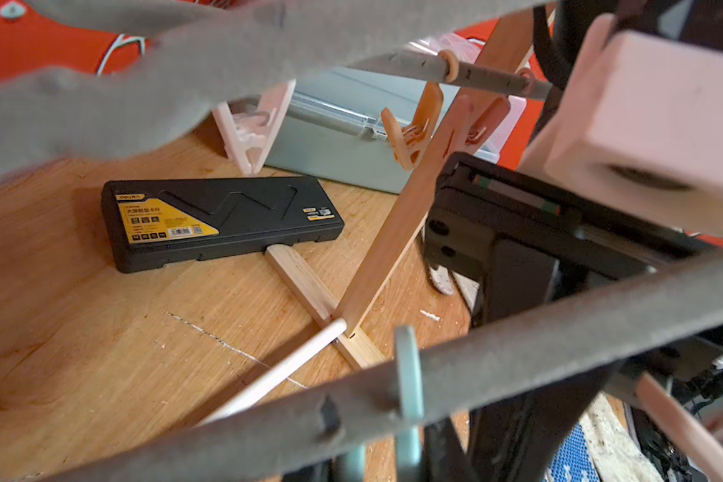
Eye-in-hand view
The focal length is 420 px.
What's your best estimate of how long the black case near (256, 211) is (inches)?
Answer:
9.6 inches
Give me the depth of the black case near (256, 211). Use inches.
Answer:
18.4 inches
